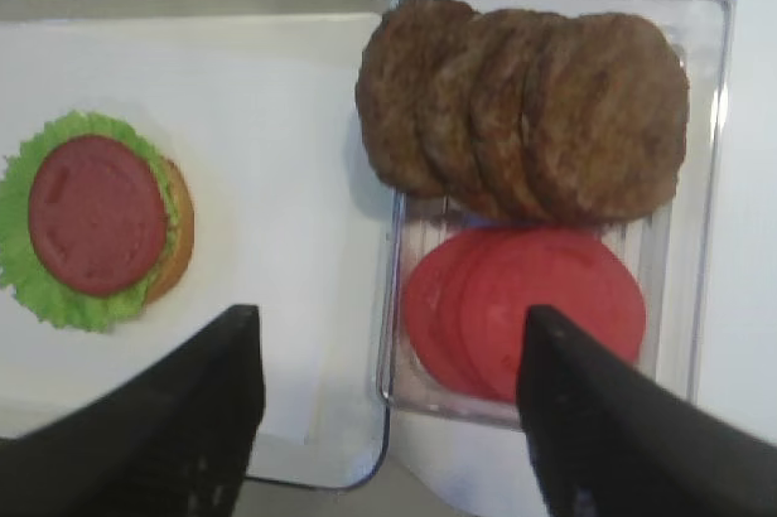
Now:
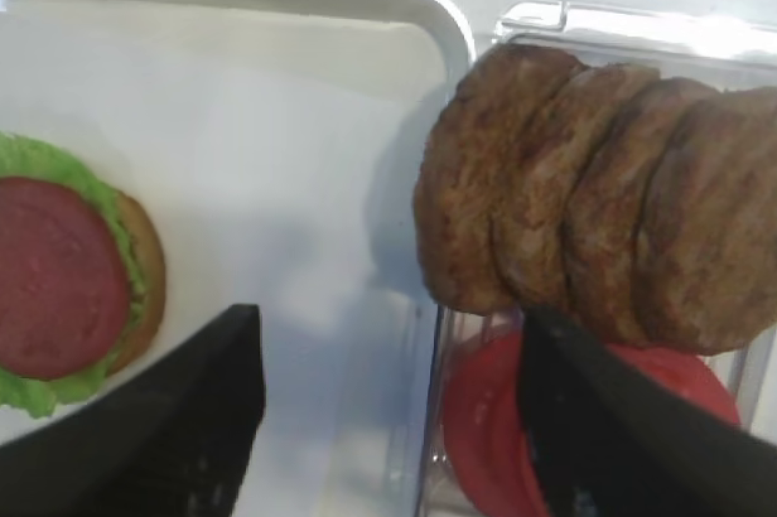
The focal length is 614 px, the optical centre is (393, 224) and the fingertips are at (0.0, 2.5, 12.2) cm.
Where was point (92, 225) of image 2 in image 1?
[140, 170]
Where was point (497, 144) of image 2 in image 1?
[413, 55]
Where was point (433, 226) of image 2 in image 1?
[369, 110]
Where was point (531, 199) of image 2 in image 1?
[439, 92]
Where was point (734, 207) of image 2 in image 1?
[592, 96]
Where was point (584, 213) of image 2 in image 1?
[480, 102]
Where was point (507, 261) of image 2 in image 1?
[429, 144]
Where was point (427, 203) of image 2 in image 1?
[363, 93]
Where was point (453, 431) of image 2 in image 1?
[412, 316]
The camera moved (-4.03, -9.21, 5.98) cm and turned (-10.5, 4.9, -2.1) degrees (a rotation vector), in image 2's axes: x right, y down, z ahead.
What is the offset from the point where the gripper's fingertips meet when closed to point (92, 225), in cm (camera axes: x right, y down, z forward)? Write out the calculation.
Same point in image 1: (140, 170)
Lens distortion: small
Without the rotation = (140, 170) rotated by (10.5, -4.9, 2.1) degrees = (70, 37)
Parallax in y = 37 - 225 = -188 px
Pixels from centre = 37 - 224 = -187 px
Depth = (focal length * move down - pixels from centre * move ahead) / parallax = (614 * (-9.21) - (-187) * 5.98) / (-188) = (-5654.94 - (-1118.26)) / (-188) = -4536.68 / (-188) = 24.1 cm
Right of the camera = (x - centre x) * depth / focal length = (92 - 393) * 24.1 / 614 = -11.8 cm
Down from the camera = (y - centre y) * depth / focal length = (225 - 224) * 24.1 / 614 = 0.0 cm
From the fingertips = (right, down, depth) - fingertips = (-11.8, 0.0, 24.1) - (0.0, 2.5, 12.2) = (-11.8, -2.5, 11.9) cm
Between the fingers? no
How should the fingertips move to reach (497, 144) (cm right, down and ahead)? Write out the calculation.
Same point in image 1: (413, 55)
Lens distortion: small
Without the rotation = (413, 55) rotated by (10.5, -4.9, 2.1) degrees = (369, -74)
Parallax in y = -74 - 144 = -218 px
Pixels from centre = -74 - 224 = -298 px
Depth = (focal length * move down - pixels from centre * move ahead) / parallax = (614 * (-9.21) - (-298) * 5.98) / (-218) = (-5654.94 - (-1782.04)) / (-218) = -3872.9 / (-218) = 17.8 cm
Right of the camera = (x - centre x) * depth / focal length = (497 - 393) * 17.8 / 614 = 3.0 cm
Down from the camera = (y - centre y) * depth / focal length = (144 - 224) * 17.8 / 614 = -2.3 cm
From the fingertips = (right, down, depth) - fingertips = (3.0, -2.3, 17.8) - (0.0, 2.5, 12.2) = (3.0, -4.8, 5.6) cm
Between the fingers? no
